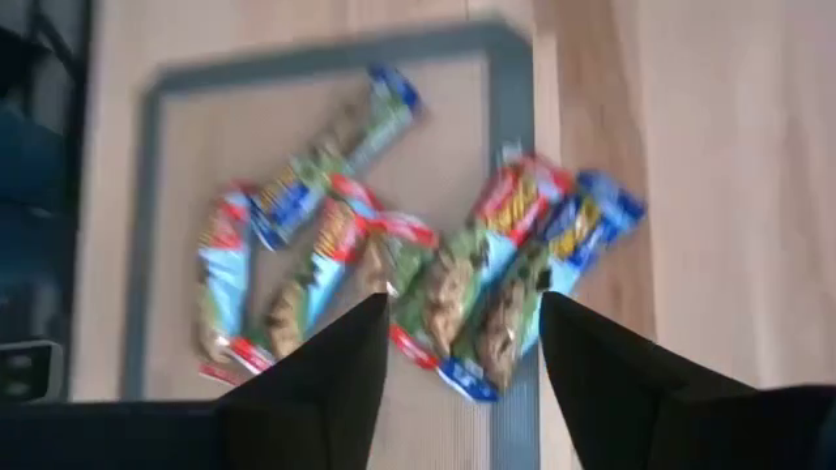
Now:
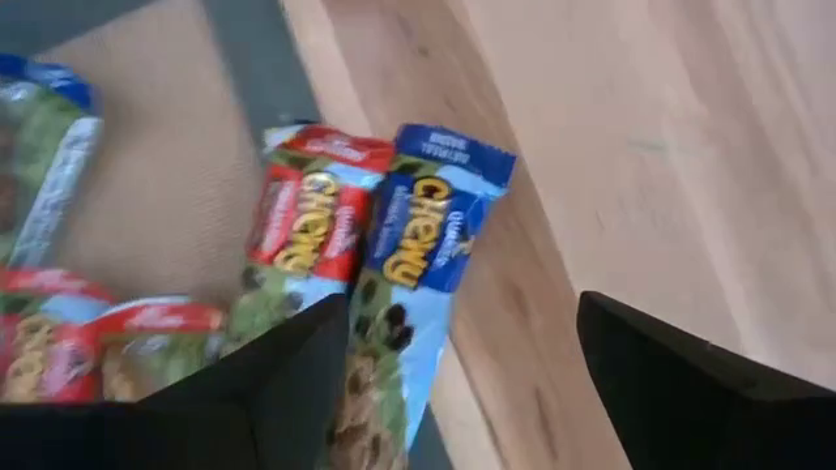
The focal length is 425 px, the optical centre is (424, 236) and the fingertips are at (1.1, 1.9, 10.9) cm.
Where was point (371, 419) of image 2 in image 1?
[509, 324]
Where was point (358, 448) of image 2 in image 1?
[496, 337]
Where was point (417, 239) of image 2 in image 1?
[573, 234]
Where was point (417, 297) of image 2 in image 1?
[562, 266]
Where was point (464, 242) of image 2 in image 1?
[599, 247]
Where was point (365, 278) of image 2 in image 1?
[535, 245]
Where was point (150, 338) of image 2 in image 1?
[398, 238]
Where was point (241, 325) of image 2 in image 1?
[457, 247]
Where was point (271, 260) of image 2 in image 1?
[486, 218]
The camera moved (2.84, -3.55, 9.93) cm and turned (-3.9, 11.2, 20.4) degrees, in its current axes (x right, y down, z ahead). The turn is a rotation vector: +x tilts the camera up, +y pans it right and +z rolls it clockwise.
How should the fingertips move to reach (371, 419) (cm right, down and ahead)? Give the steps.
Same point in image 1: (509, 324)
Lens distortion: small
With the camera's turn undone = (509, 324) rotated by (3.9, -11.2, -20.4) degrees = (445, 273)
Parallax in y = 273 − 419 = -146 px
Pixels from centre = 273 − 236 = 37 px
Depth = (focal length × move down − pixels from centre × move ahead) / parallax = (425 × (-3.55) − 37 × 9.93) / (-146) = (-1508.75 − 367.41) / (-146) = -1876.16 / (-146) = 12.9 cm
Right of the camera = (x − centre x) × depth / focal length = (371 − 424) × 12.9 / 425 = -1.6 cm
Down from the camera = (y − centre y) × depth / focal length = (419 − 236) × 12.9 / 425 = 5.6 cm
From the fingertips = (right, down, depth) − fingertips = (-1.6, 5.6, 12.9) − (1.1, 1.9, 10.9) = (-2.7, 3.7, 2.0) cm
Is that point where the fingertips would close? no
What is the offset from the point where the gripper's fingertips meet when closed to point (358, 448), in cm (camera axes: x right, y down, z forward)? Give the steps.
Same point in image 1: (496, 337)
Lens distortion: small
With the camera's turn undone = (496, 337) rotated by (3.9, -11.2, -20.4) degrees = (438, 290)
Parallax in y = 290 − 448 = -158 px
Pixels from centre = 290 − 236 = 54 px
Depth = (focal length × move down − pixels from centre × move ahead) / parallax = (425 × (-3.55) − 54 × 9.93) / (-158) = (-1508.75 − 536.22) / (-158) = -2044.97 / (-158) = 12.9 cm
Right of the camera = (x − centre x) × depth / focal length = (358 − 424) × 12.9 / 425 = -2.0 cm
Down from the camera = (y − centre y) × depth / focal length = (448 − 236) × 12.9 / 425 = 6.4 cm
From the fingertips = (right, down, depth) − fingertips = (-2.0, 6.4, 12.9) − (1.1, 1.9, 10.9) = (-3.1, 4.5, 2.0) cm
Is that point where the fingertips would close? no
